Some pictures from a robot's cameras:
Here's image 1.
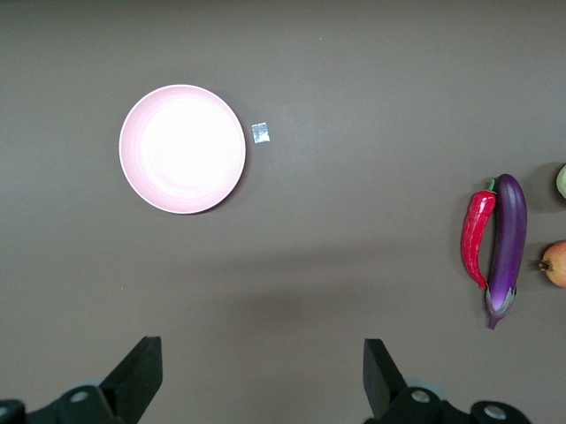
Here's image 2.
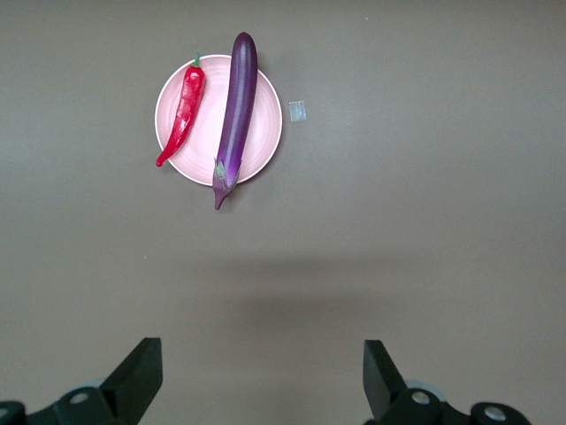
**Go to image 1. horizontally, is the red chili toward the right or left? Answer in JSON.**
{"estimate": "right"}

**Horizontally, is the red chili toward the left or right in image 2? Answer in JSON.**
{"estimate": "left"}

